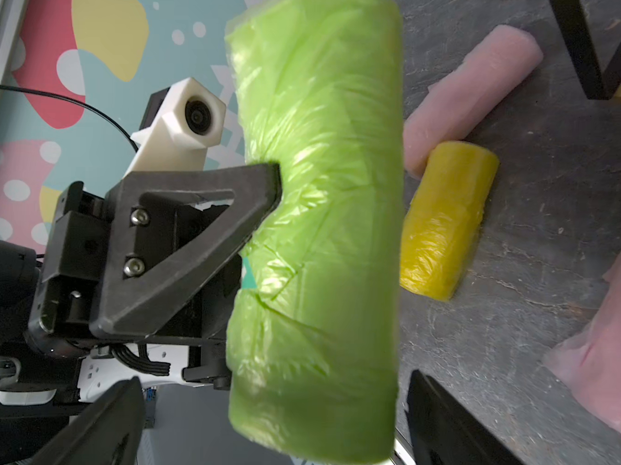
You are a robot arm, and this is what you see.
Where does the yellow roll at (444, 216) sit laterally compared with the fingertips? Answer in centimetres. Right: 15.2 centimetres.
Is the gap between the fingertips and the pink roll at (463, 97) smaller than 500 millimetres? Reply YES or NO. YES.
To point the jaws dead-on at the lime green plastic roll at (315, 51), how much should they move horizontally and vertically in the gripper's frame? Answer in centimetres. Right: 1.3 centimetres, then up: 9.1 centimetres.
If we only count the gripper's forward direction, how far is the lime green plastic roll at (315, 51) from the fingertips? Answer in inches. 1.8 inches.
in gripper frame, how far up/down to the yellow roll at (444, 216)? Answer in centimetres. Down: 2.6 centimetres.
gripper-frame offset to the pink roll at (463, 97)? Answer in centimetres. Right: 17.6 centimetres, then up: 6.1 centimetres, then forward: 24.6 centimetres.
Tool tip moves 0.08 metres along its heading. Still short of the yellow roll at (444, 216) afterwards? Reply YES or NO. YES.
